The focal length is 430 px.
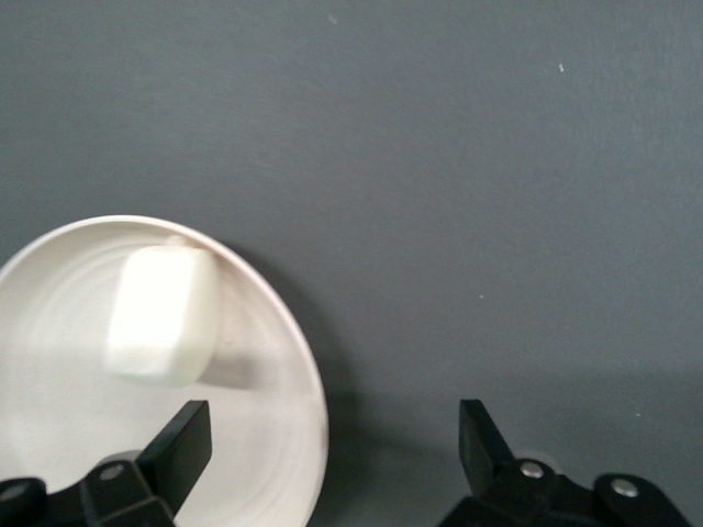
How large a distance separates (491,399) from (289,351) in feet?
0.33

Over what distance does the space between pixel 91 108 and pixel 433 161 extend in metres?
0.18

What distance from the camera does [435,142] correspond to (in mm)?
200

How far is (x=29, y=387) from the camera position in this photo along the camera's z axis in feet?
0.77

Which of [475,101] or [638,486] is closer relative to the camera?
[638,486]

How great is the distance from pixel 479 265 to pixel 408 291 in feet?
0.12

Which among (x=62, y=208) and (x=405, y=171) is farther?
(x=62, y=208)

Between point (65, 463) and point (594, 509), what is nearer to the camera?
point (594, 509)

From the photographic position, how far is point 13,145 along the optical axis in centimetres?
23.3

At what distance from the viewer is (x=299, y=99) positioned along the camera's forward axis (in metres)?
0.21

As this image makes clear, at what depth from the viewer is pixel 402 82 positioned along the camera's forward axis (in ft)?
0.66

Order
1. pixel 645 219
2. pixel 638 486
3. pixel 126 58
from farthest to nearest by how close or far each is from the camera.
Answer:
pixel 126 58 → pixel 645 219 → pixel 638 486

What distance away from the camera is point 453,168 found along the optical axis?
0.653 feet

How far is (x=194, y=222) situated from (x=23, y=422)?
0.492ft

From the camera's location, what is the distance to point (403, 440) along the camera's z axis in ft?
0.69

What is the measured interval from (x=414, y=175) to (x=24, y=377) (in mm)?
237

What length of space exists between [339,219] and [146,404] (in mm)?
144

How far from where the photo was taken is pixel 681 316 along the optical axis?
7.41 inches

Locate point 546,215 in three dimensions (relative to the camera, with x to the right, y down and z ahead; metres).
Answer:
(0.088, -0.023, 0.194)

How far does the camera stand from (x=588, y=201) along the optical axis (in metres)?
0.19

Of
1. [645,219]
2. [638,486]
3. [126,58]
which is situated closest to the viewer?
[638,486]

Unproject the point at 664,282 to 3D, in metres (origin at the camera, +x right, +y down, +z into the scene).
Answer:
(0.139, 0.008, 0.188)

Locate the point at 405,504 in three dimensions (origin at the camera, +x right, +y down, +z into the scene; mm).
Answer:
(26, 120, 212)
